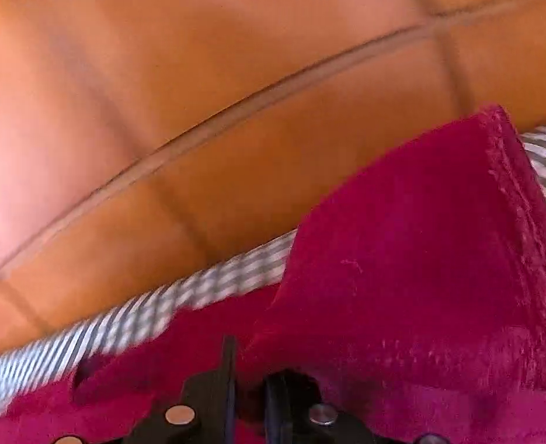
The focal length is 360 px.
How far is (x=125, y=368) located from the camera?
0.885ft

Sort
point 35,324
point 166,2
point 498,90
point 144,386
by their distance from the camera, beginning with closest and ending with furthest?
point 144,386 → point 166,2 → point 498,90 → point 35,324

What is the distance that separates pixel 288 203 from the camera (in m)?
0.440

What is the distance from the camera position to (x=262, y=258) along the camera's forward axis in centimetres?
39.5

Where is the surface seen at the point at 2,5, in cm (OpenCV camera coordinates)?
(-32.3, -28.3, 29.1)

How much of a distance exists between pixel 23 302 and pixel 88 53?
0.450 meters

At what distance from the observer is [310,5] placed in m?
0.329

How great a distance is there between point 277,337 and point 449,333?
46mm

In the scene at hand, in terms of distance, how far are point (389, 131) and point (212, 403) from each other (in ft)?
1.260

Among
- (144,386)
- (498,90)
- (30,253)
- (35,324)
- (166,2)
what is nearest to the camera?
(144,386)

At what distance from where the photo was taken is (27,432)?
0.788ft

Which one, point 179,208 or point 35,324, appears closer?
point 179,208

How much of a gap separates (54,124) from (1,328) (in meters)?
0.471

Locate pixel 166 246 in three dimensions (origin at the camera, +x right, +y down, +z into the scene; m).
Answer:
(-0.142, 0.031, 0.467)

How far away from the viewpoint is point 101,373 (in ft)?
0.901

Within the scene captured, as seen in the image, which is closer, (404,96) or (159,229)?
(404,96)

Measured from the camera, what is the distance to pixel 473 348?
79mm

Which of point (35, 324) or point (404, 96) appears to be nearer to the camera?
point (404, 96)

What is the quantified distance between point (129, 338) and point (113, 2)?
38.4 cm

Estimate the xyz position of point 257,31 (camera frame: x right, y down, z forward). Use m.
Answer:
(-0.012, -0.201, 0.342)

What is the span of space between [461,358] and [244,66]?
35.5cm

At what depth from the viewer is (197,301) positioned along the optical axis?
377mm

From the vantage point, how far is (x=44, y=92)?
1.172 feet
